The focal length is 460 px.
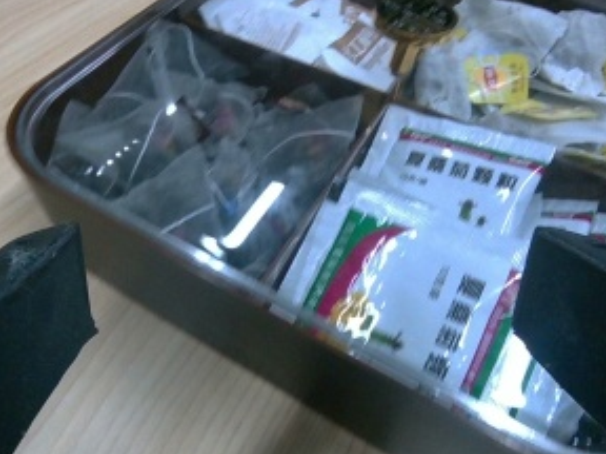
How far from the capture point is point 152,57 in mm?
215

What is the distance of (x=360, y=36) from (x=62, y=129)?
0.175 metres

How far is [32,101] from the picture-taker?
0.175 meters

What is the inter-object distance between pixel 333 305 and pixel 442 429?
5.0cm

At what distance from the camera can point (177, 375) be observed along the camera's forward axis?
18.0 cm

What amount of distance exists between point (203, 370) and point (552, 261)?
0.458ft

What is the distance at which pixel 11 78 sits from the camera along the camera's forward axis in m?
0.277

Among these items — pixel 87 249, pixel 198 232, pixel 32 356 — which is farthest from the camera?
pixel 87 249

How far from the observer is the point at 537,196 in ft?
0.652

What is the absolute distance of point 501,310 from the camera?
0.150 metres

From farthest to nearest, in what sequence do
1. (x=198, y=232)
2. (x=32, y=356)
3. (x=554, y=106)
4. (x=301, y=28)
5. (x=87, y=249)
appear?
(x=301, y=28), (x=554, y=106), (x=87, y=249), (x=198, y=232), (x=32, y=356)

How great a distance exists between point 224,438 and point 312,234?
0.083 meters

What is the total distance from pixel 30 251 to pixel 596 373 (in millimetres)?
95

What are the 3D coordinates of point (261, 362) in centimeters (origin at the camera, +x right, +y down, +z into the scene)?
(-1.6, 5.1, 17.0)

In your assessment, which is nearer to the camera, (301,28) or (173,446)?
(173,446)

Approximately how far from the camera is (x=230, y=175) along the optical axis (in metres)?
0.186

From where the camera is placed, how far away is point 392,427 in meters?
0.150

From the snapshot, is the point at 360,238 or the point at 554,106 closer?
the point at 360,238

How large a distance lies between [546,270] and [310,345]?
0.231ft

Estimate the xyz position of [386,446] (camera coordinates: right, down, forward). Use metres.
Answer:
(0.029, 0.079, 0.166)

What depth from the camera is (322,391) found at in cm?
15.9

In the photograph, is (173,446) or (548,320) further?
(173,446)

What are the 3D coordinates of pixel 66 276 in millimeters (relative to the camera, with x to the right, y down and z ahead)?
(-41, 9, 76)
